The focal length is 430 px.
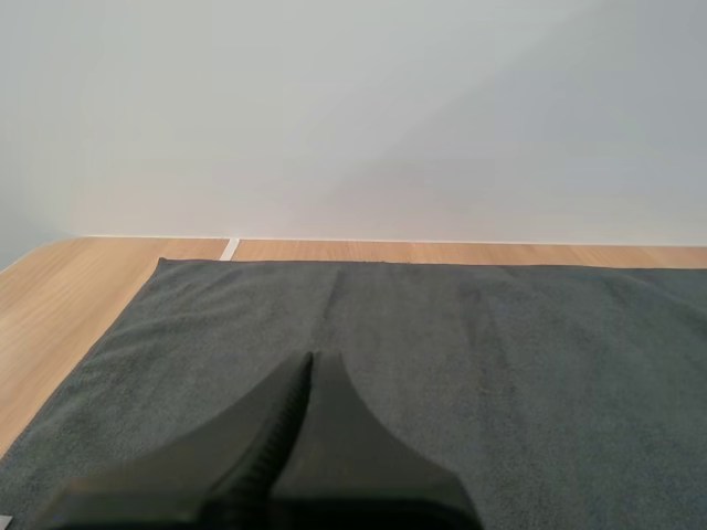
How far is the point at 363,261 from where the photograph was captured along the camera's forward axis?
1.490ft

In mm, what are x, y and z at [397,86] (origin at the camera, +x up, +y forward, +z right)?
(168, 410, 35)

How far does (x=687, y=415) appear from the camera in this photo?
0.281 m

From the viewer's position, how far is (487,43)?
38.9 cm

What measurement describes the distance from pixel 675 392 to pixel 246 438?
0.337 meters

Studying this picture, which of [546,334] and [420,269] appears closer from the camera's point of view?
[546,334]

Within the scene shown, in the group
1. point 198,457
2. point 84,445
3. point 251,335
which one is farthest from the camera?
point 251,335

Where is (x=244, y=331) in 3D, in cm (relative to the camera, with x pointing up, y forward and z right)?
(-5.7, 34.7, -9.4)

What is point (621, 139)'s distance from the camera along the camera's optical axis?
43.2 cm

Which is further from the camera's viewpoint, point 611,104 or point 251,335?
point 611,104

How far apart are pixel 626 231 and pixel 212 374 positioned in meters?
0.462

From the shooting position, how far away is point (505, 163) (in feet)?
1.470

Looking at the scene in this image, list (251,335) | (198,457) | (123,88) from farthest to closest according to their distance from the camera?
(123,88) → (251,335) → (198,457)

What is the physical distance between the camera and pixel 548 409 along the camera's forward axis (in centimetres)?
28.0

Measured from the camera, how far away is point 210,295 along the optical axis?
391mm

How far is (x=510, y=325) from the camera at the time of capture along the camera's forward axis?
35.7 centimetres

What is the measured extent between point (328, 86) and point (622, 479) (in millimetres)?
382

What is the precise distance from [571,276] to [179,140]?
0.423 meters

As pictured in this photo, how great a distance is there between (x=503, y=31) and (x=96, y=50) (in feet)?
1.228

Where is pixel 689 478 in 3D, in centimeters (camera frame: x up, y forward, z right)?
(-12.3, 24.3, 18.7)

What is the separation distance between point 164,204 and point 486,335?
0.368 m

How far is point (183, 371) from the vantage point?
1.013ft
